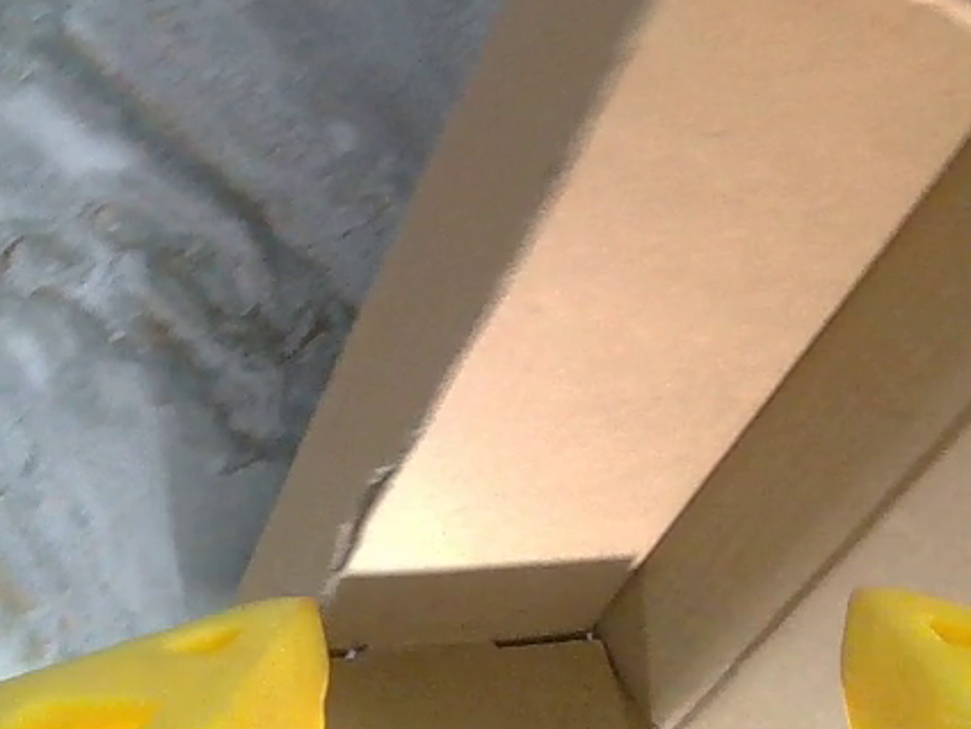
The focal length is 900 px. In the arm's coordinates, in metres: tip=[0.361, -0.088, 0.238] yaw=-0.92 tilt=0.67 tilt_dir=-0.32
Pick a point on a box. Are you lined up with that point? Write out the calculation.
Box: pixel (807, 282)
Going straight down, the gripper lands at: (185, 364)
Offset right in the image ≈ 0.161 m
Offset up in the image ≈ 0.025 m
Image right, in the arm's axes = (cos(yaw), sin(yaw)) = (cos(-0.92), sin(-0.92)) = (0.606, -0.796)
Image up, in the arm's axes = (-sin(yaw), cos(yaw)) = (0.796, 0.606)
Move = offset right × image right + offset up × image up = 0.161 × (0.606, -0.796) + 0.025 × (0.796, 0.606) = (0.117, -0.113) m
Target = tip + move = (0.361, -0.088) + (0.117, -0.113) = (0.478, -0.201) m
Length of the move = √(0.117² + (-0.113)²) = 0.163 m
Lined up (within 0.02 m)? 0.163 ≥ 0.02, so no
